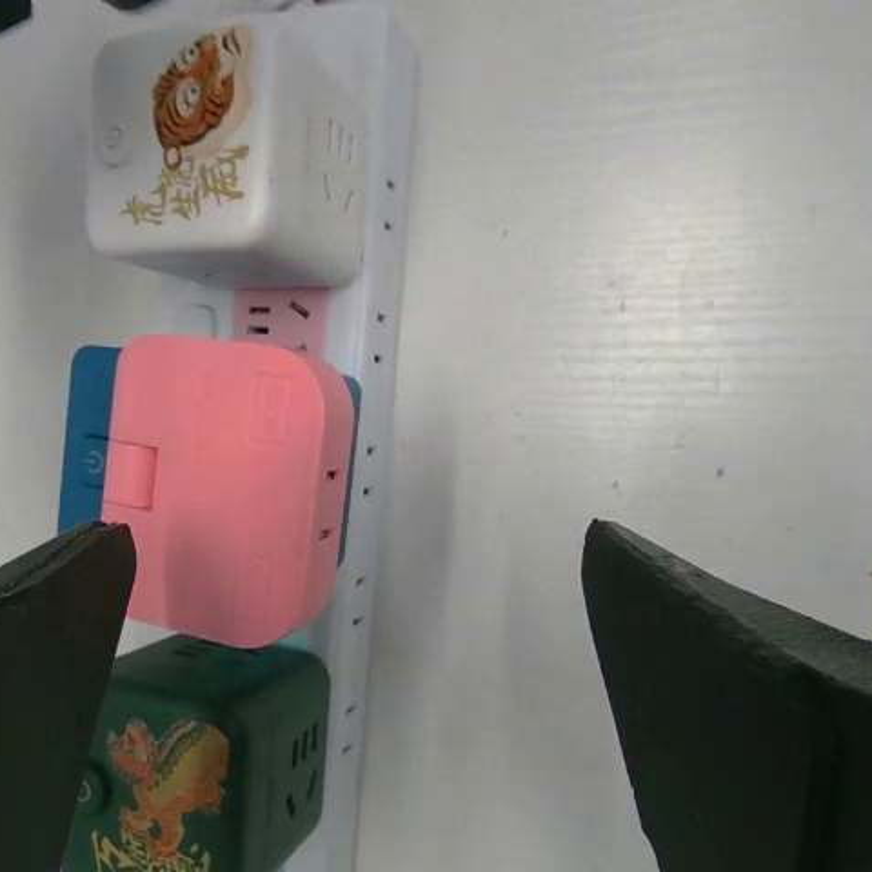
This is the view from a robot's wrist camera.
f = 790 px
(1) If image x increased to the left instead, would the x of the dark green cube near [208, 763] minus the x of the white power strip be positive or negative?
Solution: positive
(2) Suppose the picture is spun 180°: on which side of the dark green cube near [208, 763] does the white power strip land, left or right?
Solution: left
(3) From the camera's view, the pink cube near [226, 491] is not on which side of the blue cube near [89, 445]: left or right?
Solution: left
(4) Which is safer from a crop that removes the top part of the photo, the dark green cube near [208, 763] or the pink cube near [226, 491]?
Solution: the dark green cube
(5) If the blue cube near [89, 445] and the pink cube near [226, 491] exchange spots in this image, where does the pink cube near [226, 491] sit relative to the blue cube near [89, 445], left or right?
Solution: left
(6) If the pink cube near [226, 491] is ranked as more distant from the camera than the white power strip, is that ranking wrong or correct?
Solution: wrong
